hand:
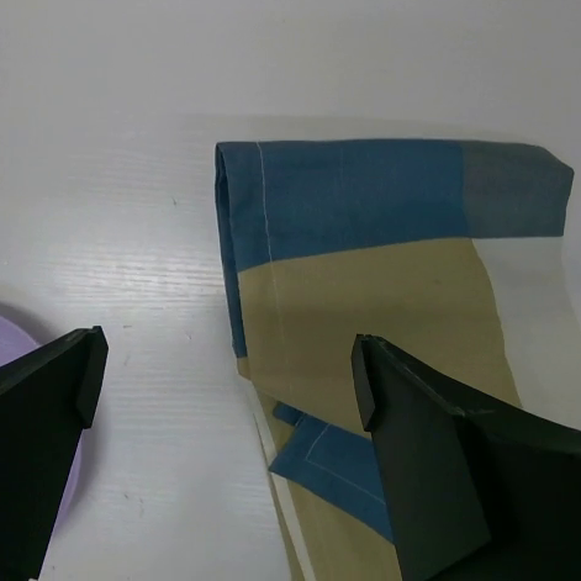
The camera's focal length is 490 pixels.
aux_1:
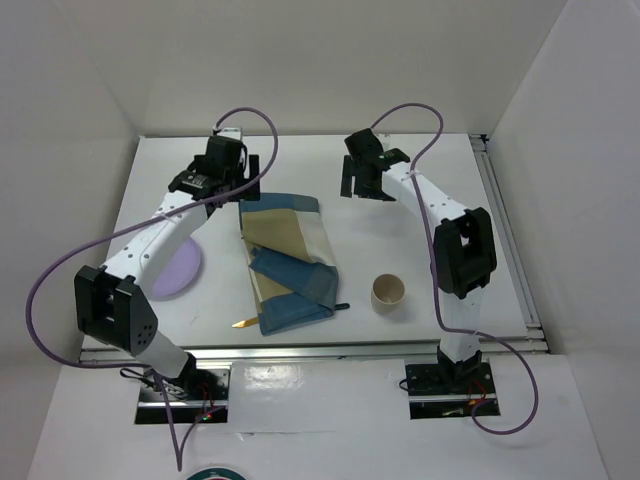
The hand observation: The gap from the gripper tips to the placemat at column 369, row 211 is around 0.170 m.
